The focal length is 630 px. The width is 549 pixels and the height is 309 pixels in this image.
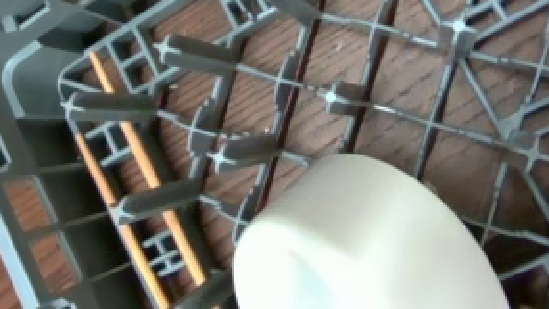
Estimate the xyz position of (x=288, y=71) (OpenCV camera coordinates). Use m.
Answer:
(0.007, -0.044, 0.334)

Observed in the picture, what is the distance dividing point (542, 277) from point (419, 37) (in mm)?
126

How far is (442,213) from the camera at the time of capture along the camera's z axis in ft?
0.74

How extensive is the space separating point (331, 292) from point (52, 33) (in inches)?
8.01

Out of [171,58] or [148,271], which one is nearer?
[171,58]

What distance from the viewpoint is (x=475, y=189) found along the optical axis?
31.4cm

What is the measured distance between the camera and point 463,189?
316 millimetres

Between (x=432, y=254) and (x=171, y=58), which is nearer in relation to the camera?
(x=432, y=254)

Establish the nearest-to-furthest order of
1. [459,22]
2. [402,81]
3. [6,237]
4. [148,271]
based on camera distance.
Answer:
[6,237] → [459,22] → [402,81] → [148,271]

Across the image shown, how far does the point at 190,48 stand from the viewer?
0.29m

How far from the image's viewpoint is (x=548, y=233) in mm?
302

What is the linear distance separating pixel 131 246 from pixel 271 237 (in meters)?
0.14

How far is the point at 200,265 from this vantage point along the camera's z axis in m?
0.34

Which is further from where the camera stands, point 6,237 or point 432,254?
point 6,237

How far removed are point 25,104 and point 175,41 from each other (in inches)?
4.22

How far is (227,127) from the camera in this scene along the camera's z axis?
350 millimetres

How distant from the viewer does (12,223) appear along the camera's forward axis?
0.28 metres

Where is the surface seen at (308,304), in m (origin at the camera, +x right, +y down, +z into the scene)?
(0.012, 0.054, 0.233)

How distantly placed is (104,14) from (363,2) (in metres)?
0.14

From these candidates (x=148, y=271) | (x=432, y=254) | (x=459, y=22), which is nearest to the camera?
(x=432, y=254)

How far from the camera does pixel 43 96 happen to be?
0.35m

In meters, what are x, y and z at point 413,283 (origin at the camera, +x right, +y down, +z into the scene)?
(0.045, 0.042, 0.214)

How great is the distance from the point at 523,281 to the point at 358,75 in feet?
0.41
